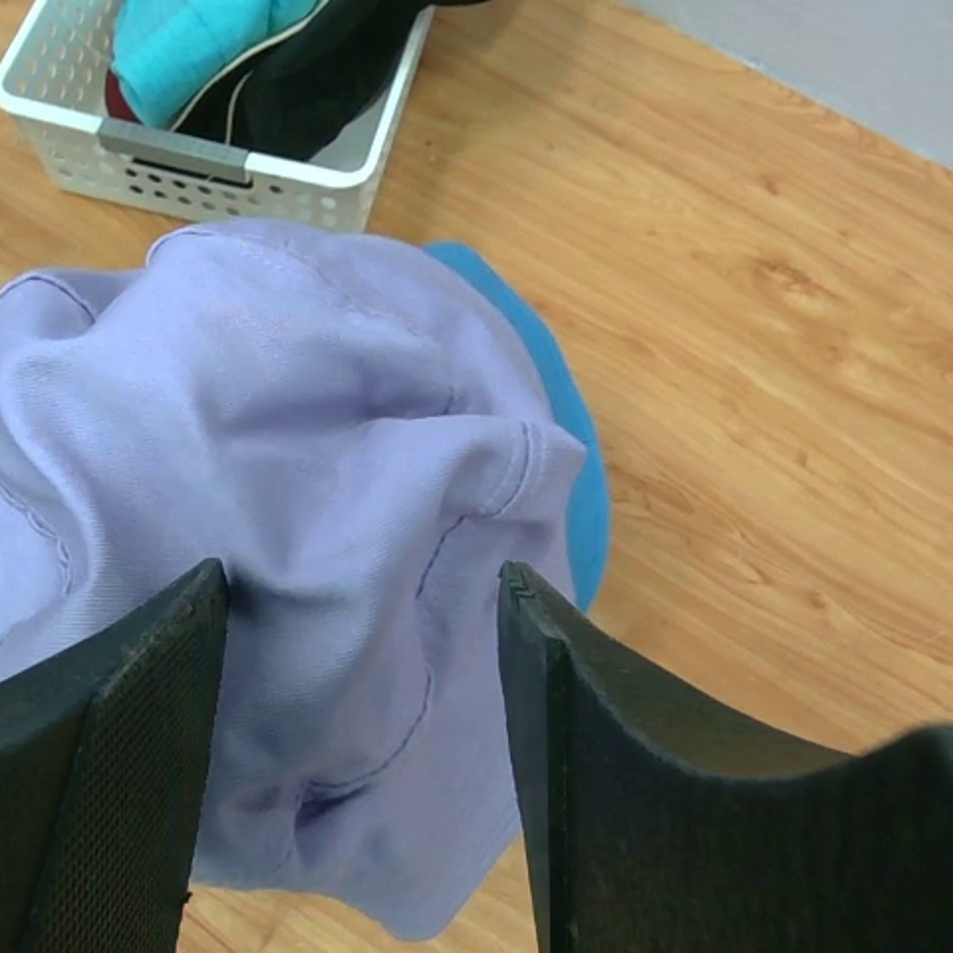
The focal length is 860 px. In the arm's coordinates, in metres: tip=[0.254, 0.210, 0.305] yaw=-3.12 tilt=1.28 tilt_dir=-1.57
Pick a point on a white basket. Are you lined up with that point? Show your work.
White basket: at (199, 179)
Spot straight below the gripper: (364, 587)
Error right in the image ≈ -0.090 m
Error up in the image ≈ 0.295 m
Image right, in the arm's axes = (cos(yaw), sin(yaw)) = (cos(-3.12), sin(-3.12)) = (-1.000, -0.022)
Image up, in the arm's axes = (-sin(yaw), cos(yaw)) = (0.022, -1.000)
Move = error right × image right + error up × image up = -0.090 × (-1.000, -0.022) + 0.295 × (0.022, -1.000) = (0.096, -0.293) m
New position = tip + move = (0.254, 0.210) + (0.096, -0.293) = (0.350, -0.083) m
Distance to move = √(0.096² + (-0.293)²) = 0.308 m
Lined up (within 0.02 m)? 0.308 ≥ 0.02, so no
